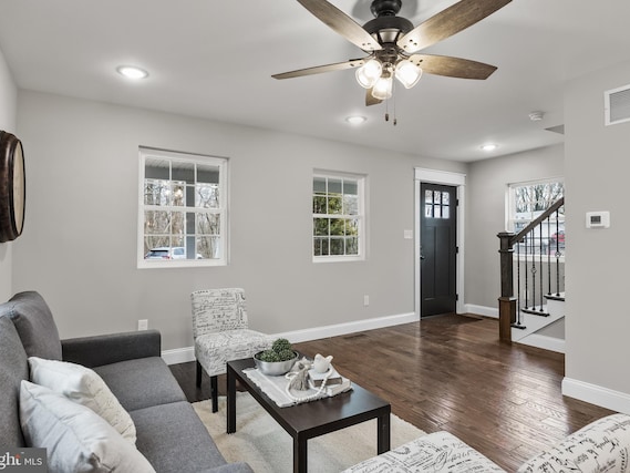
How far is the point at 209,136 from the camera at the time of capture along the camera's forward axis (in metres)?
3.94

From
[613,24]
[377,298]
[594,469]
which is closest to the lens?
[594,469]

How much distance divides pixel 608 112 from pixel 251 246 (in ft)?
11.0

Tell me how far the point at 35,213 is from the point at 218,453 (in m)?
2.86

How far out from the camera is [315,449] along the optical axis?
2.18 m

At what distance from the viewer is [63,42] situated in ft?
8.05

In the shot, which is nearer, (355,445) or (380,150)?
(355,445)

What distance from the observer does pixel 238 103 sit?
3476 millimetres

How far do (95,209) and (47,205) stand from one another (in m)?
0.35

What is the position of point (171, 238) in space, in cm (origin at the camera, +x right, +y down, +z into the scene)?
(-147, 2, 387)

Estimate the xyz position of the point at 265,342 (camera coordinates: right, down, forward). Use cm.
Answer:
(-39, 83, 292)

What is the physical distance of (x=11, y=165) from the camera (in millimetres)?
2455

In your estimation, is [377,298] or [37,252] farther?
[377,298]

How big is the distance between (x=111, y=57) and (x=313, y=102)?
64.0 inches

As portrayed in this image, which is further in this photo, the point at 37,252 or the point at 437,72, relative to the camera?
the point at 37,252

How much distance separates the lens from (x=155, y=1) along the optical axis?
2.04 meters

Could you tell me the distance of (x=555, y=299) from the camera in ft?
13.5

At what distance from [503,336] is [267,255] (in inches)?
119

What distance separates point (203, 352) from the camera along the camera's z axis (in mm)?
2855

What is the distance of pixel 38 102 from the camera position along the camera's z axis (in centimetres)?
322

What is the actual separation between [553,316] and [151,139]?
466cm

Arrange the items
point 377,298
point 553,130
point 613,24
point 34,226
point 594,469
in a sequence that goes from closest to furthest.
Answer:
point 594,469 → point 613,24 → point 34,226 → point 553,130 → point 377,298

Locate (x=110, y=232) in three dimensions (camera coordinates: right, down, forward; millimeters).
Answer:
(-1876, -41, 3481)
